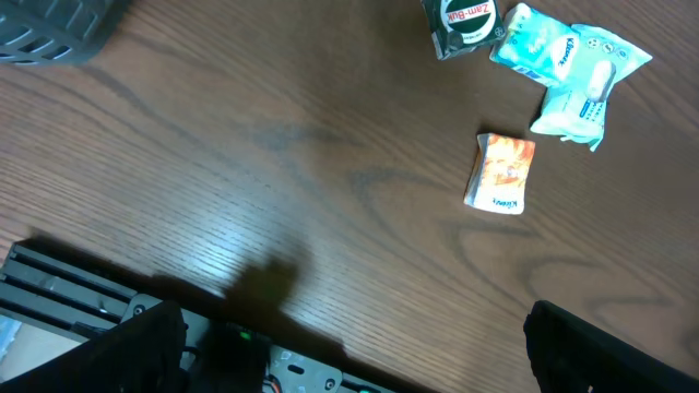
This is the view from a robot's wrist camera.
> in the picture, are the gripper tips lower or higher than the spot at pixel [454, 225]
lower
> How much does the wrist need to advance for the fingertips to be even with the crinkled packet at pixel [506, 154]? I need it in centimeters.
25.0
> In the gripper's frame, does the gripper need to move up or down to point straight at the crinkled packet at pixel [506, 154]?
down
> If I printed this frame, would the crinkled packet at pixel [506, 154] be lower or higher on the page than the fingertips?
higher
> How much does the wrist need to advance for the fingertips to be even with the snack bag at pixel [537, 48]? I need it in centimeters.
29.6
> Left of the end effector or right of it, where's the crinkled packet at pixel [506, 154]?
right
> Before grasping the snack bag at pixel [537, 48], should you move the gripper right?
yes
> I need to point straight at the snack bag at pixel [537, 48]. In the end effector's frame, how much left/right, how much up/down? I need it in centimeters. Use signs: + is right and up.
17.8, 5.2
